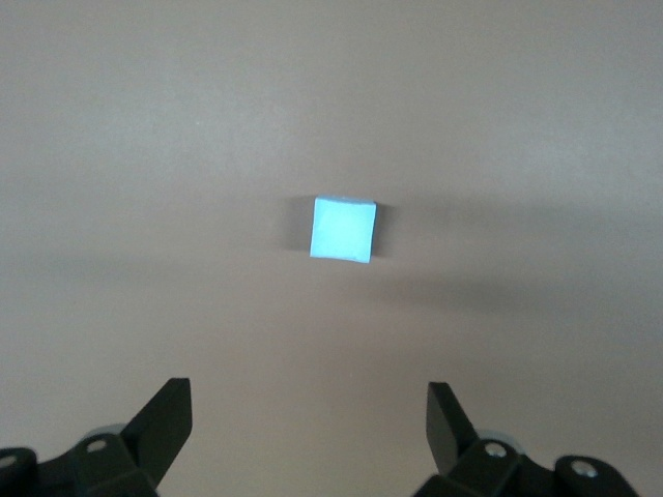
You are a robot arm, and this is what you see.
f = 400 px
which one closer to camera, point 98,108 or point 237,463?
point 98,108
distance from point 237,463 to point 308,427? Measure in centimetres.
10.9
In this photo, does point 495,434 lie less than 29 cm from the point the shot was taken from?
no
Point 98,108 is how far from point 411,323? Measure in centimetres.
43.4
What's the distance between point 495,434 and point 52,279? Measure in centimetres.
58.0
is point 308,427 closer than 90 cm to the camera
yes
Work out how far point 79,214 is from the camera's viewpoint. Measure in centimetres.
46.8
